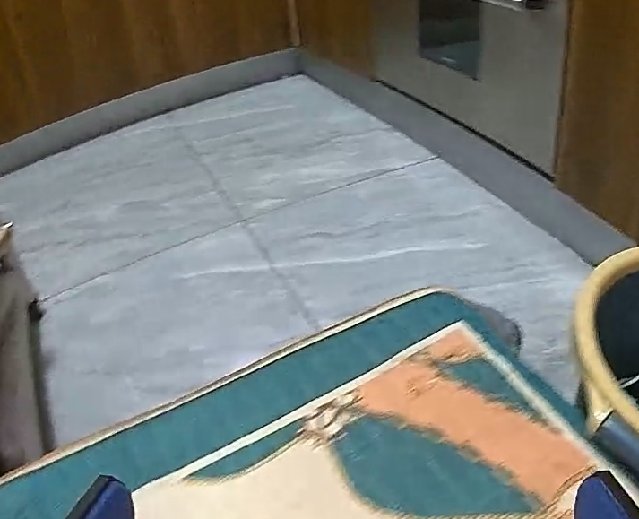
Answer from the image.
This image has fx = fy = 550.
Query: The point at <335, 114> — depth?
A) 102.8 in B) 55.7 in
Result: B
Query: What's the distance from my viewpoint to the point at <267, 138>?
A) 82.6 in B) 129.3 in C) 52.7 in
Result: C
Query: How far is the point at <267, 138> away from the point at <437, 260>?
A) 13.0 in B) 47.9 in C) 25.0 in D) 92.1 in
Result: C
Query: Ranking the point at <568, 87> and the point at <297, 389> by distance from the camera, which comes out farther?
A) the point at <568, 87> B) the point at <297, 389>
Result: A
